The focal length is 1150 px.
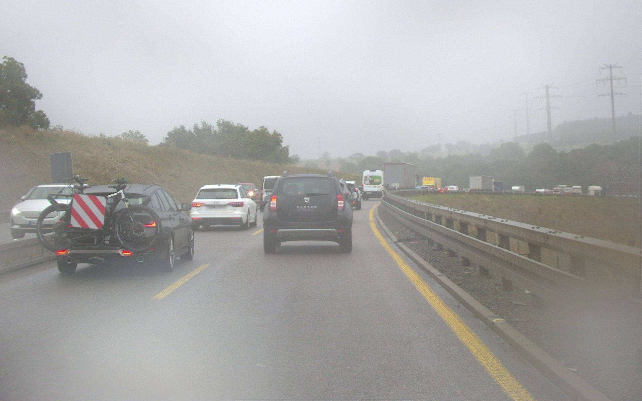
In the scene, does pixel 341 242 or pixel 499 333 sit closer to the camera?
pixel 499 333

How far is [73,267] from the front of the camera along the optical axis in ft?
54.5

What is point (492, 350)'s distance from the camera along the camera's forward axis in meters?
9.94

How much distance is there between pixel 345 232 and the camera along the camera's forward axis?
2223 centimetres

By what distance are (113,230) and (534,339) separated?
840cm

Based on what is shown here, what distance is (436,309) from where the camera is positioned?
42.7 ft

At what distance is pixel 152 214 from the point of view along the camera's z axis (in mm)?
16774

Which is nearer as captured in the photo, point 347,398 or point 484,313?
point 347,398

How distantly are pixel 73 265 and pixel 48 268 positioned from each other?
35 cm

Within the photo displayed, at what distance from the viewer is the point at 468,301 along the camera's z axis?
43.7 feet

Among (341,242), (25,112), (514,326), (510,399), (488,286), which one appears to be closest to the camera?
(510,399)

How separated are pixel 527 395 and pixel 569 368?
829 mm

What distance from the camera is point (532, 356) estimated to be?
9.20 meters

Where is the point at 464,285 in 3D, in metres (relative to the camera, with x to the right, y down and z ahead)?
(1.94, 1.18, 15.20)

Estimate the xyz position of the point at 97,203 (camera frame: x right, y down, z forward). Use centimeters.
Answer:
(-323, 10, 1667)

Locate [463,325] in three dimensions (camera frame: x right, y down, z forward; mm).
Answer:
(1465, 1295, 11562)

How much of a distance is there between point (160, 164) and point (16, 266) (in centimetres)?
252

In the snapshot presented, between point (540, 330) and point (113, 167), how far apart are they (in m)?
8.07

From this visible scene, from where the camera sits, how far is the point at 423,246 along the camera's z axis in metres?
23.6

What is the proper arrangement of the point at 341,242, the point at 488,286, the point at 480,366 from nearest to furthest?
the point at 480,366 → the point at 488,286 → the point at 341,242

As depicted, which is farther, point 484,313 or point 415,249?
point 415,249

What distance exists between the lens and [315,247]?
73.4 feet

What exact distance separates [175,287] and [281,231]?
5771 mm
